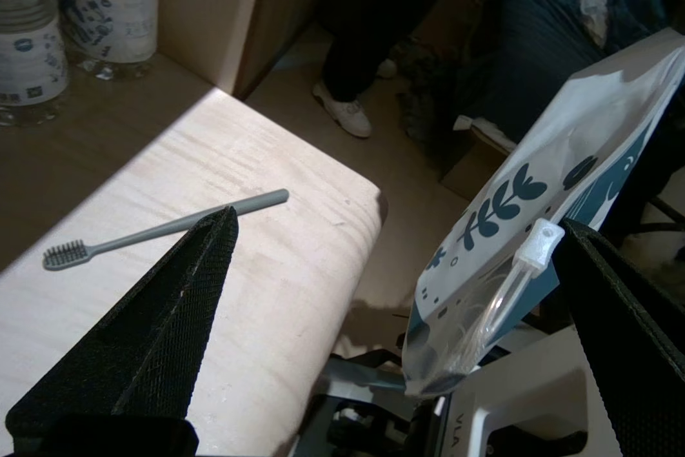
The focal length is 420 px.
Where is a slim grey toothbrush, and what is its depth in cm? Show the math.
Location: (162, 226)
Endpoints: (42, 262), (286, 189)
Apparent span = √((286 − 42)² + (262 − 189)²) = 255 px
Physical span ≈ 17.8 cm
Distance = focal length × physical span ÷ apparent span = 420 × 17.8 ÷ 255 = 29.3 cm
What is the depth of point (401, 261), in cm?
141.0
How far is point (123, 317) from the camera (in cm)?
7.7
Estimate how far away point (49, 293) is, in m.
0.255
